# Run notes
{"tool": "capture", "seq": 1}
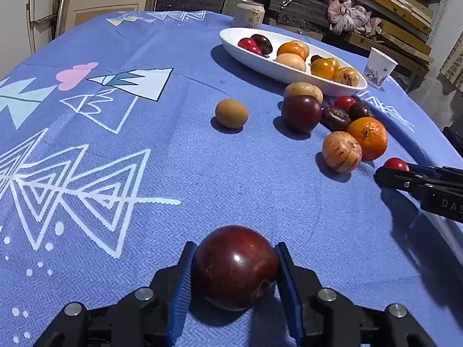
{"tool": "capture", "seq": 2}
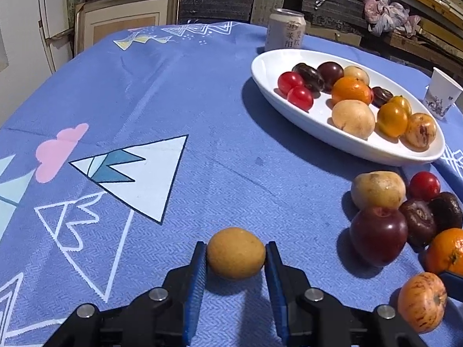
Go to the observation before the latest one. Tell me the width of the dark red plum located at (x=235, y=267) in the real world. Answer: Best guess: 36 mm.
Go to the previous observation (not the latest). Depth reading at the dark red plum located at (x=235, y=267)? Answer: The dark red plum located at (x=235, y=267) sits about 91 mm away.
